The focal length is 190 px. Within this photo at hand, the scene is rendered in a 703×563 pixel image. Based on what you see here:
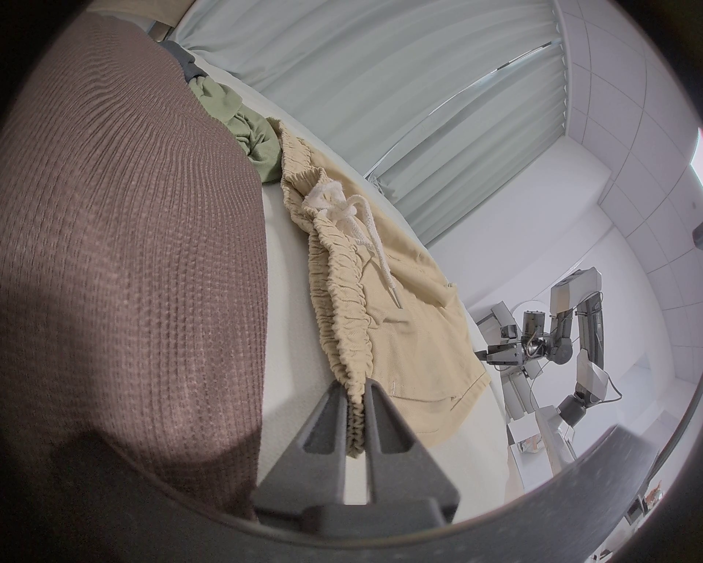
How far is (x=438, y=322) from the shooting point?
252 mm

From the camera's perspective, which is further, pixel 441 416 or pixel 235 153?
pixel 441 416

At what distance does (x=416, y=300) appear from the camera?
0.24 meters

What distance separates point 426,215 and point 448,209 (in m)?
0.28

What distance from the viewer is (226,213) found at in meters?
0.07

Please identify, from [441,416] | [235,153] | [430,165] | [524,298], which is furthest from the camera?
[524,298]

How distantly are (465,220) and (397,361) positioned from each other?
2.43 m

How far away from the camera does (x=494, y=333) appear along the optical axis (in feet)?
6.71

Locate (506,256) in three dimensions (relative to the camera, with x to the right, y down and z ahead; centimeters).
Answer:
(184.4, -29.9, 185.1)

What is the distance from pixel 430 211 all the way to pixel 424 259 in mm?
1763

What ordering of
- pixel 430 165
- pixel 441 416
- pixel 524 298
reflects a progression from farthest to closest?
pixel 524 298 > pixel 430 165 > pixel 441 416

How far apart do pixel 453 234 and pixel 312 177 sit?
237.4cm

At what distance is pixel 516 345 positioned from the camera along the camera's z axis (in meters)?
0.32

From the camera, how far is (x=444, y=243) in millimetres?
2138

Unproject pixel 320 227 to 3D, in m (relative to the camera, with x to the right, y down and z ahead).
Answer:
(-0.018, -0.032, 0.110)

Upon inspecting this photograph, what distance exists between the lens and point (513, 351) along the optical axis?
12.26 inches

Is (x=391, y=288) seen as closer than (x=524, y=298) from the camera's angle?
Yes

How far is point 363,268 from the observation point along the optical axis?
0.13m

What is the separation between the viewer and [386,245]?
230mm

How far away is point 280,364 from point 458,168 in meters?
1.96

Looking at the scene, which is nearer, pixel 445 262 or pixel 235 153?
pixel 235 153

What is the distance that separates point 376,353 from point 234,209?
103mm

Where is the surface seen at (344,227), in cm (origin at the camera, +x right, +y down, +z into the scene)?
(-0.5, -3.8, 13.1)
